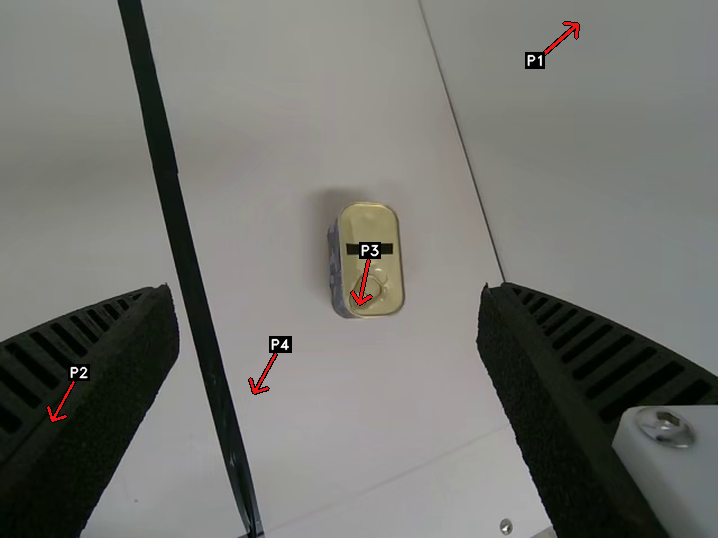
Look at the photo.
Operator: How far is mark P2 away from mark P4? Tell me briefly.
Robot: About 31.6 cm.
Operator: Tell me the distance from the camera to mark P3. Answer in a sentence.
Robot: Mark P3 sits about 36.9 cm away.
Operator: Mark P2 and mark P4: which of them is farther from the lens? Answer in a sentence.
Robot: Mark P4 is further.
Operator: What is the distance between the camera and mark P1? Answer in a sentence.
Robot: Mark P1 sits about 34.4 cm away.
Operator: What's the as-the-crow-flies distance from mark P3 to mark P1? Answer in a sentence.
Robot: My estimate is 28.2 cm.
